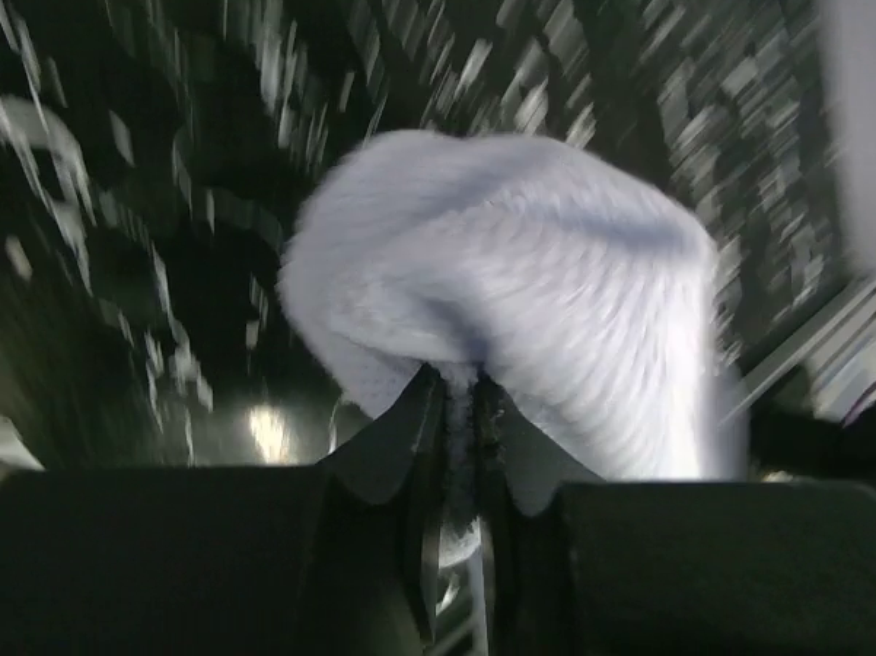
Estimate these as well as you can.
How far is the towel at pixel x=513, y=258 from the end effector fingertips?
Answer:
3.6cm
